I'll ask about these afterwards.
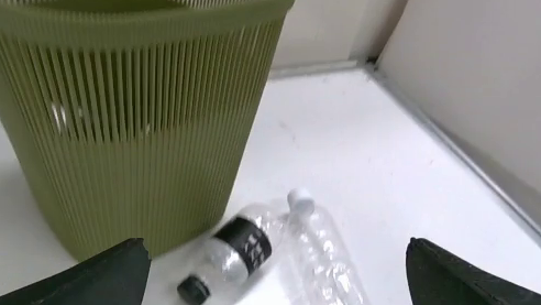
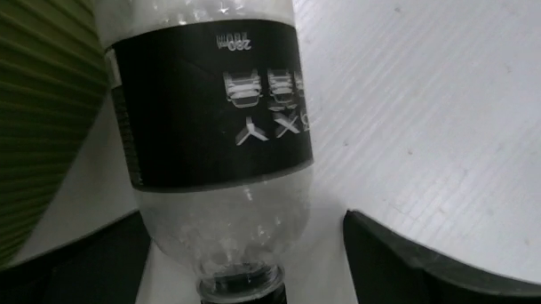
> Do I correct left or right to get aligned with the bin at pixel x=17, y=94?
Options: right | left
left
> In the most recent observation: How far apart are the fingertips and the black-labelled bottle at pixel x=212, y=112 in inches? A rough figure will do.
3in
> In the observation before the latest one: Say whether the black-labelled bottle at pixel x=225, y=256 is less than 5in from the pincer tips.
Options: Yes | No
No
